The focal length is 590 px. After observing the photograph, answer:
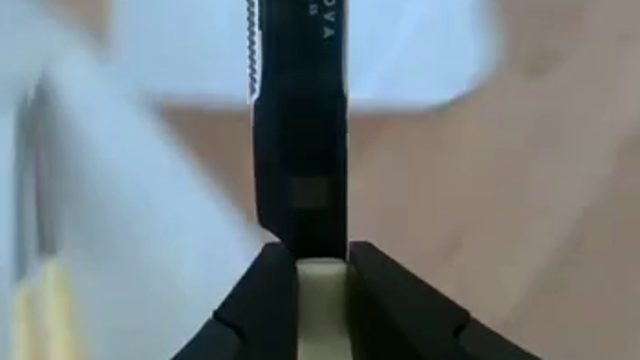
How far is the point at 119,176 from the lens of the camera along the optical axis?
0.24 metres

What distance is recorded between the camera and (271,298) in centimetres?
8.0

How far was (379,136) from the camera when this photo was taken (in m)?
0.28

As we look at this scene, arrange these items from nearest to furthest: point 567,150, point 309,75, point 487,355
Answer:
point 487,355
point 309,75
point 567,150

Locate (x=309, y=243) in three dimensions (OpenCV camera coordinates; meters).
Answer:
(-0.002, 0.011, 0.101)

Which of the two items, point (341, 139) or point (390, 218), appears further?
point (390, 218)

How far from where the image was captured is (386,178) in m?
0.28

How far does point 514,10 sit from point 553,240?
10.3 centimetres

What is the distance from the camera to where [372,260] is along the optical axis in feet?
0.32

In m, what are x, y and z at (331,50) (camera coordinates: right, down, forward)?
(0.002, -0.020, 0.093)

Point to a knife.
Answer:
[298, 64]

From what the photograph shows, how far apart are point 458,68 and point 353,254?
19.0 centimetres

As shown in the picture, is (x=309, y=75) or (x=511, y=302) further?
(x=511, y=302)

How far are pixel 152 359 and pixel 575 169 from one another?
0.19 m

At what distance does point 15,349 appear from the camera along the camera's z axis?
22.9cm

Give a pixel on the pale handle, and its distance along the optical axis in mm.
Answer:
[320,306], 95 mm

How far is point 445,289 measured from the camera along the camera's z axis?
0.27 m

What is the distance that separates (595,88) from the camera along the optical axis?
26.5cm

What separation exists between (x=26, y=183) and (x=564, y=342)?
24.3 cm
